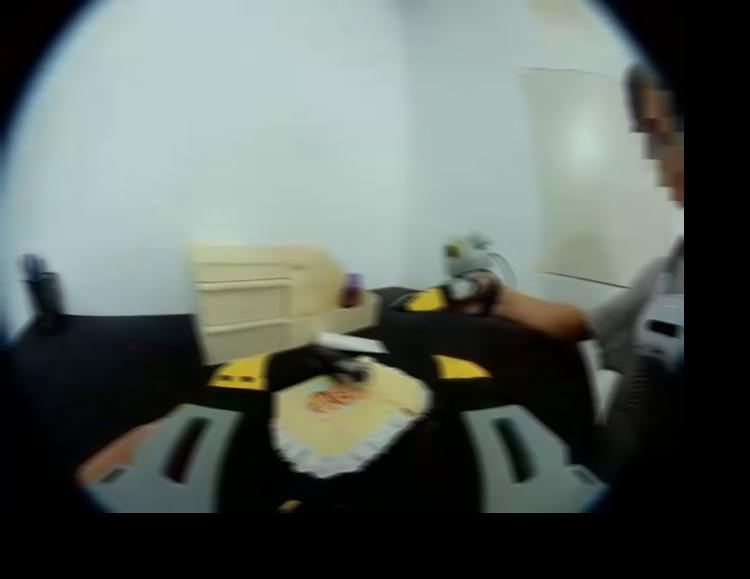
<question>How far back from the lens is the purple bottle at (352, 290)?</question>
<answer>Approx. 18.2 inches.</answer>
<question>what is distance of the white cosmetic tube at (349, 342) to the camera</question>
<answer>Approx. 13.9 inches.</answer>
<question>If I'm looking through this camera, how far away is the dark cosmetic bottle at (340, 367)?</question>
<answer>Approx. 8.9 inches.</answer>
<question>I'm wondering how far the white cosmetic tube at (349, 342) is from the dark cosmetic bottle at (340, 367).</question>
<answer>Approx. 5.0 inches.</answer>
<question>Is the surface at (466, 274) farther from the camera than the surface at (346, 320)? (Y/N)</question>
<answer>N.</answer>
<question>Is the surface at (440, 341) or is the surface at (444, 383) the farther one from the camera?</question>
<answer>The surface at (440, 341).</answer>
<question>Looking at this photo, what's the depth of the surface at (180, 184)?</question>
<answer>Approx. 13.8 inches.</answer>
